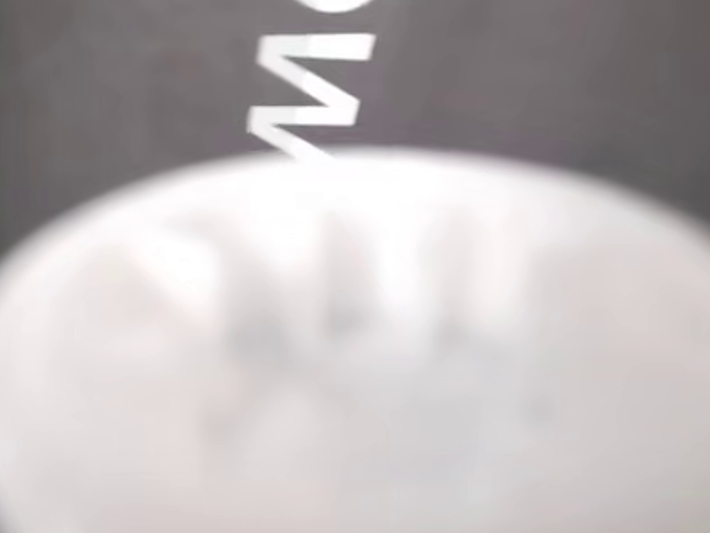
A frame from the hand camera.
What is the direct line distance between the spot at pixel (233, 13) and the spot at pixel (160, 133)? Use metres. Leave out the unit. 0.055
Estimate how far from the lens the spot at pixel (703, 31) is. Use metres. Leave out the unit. 0.183
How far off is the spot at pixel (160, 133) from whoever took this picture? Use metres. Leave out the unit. 0.246
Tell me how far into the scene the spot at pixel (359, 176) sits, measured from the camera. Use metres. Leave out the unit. 0.226
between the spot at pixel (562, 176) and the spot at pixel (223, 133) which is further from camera spot at pixel (223, 133)
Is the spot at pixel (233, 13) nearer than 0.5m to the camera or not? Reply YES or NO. YES
